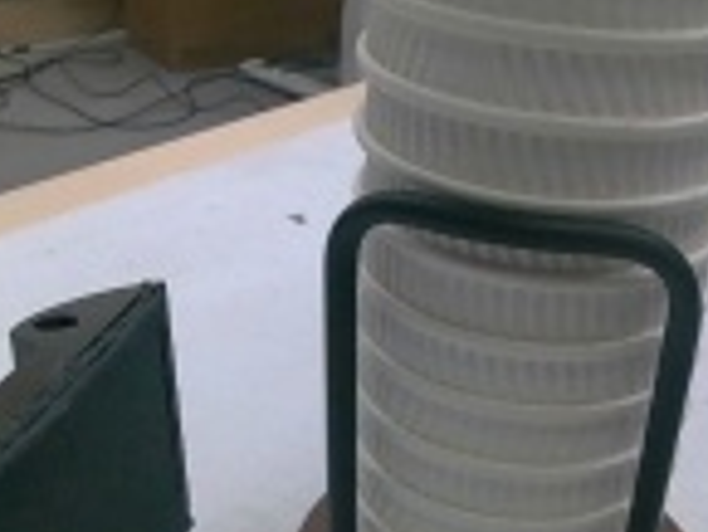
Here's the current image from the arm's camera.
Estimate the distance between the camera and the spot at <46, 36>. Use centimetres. 287.8 centimetres
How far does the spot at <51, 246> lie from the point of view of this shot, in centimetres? 45.4 centimetres
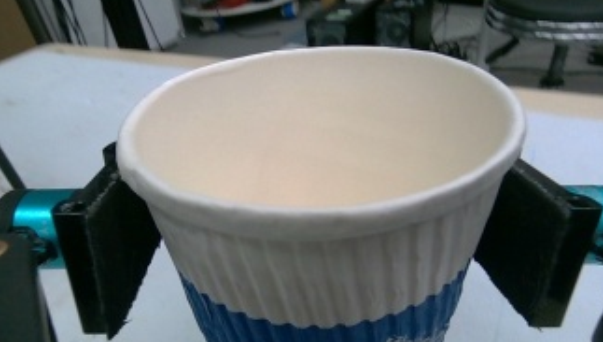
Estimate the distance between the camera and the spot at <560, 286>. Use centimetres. 7.9 centimetres
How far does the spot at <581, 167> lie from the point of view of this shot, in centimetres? 24.2 centimetres
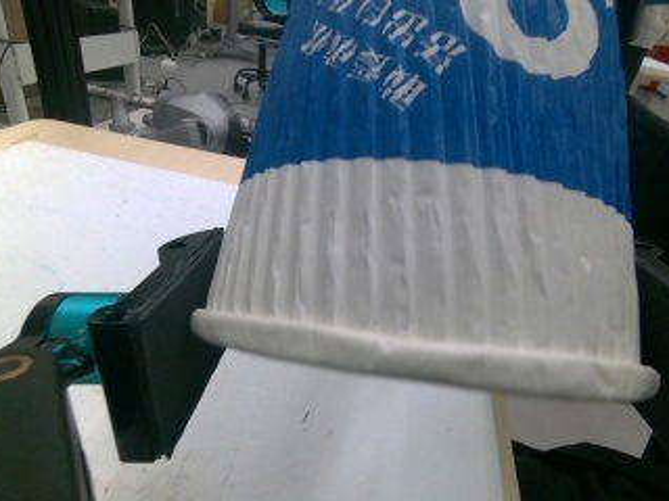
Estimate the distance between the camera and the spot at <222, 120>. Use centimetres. 192.0 centimetres
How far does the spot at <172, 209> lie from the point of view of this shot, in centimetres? 44.1 centimetres
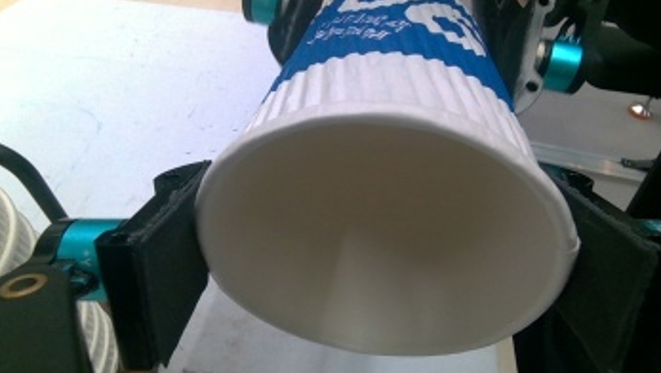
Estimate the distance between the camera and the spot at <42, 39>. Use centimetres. 42.0 centimetres
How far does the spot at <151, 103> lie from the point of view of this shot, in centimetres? 35.7 centimetres
